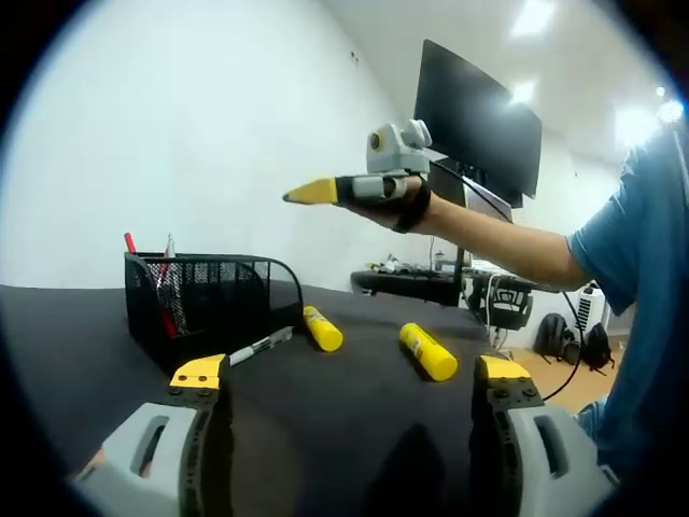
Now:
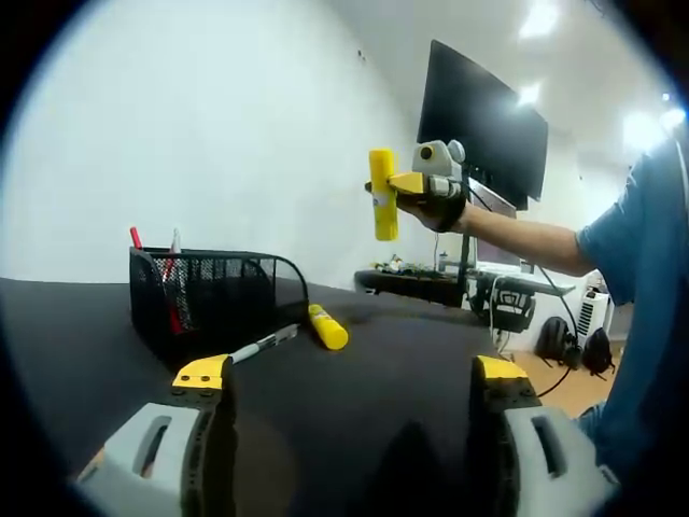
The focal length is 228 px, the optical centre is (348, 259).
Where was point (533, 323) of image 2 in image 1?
[531, 320]
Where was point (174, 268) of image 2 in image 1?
[168, 273]
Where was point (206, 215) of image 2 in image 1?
[200, 220]
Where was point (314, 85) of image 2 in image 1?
[307, 87]
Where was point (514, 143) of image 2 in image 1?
[507, 141]
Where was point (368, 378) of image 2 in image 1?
[364, 379]
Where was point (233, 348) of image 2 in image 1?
[228, 350]
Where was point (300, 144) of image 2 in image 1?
[294, 147]
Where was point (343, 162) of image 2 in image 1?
[337, 163]
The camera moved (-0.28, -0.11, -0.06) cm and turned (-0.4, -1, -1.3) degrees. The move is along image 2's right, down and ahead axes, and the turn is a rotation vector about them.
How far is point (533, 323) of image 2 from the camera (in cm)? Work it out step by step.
In image 1: (531, 320)
Lens distortion: too large to triangulate
Estimated depth ~ 179.2 cm
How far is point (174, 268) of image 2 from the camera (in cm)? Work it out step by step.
In image 1: (168, 273)
Lens distortion: too large to triangulate
Estimated depth ~ 20.3 cm
